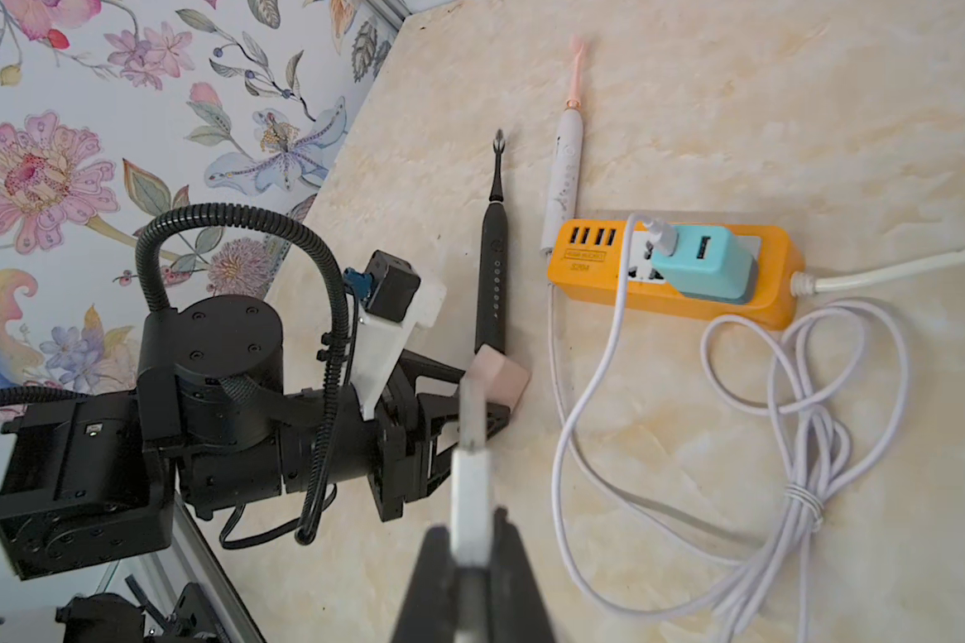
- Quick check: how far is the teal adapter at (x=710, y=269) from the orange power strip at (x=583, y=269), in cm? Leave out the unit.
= 11.6
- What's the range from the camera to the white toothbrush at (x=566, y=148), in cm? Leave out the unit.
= 47.0
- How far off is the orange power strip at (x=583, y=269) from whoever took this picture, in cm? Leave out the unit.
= 39.2
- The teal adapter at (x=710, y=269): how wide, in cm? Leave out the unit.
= 5.4
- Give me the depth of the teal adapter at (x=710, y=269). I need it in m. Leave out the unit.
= 0.285
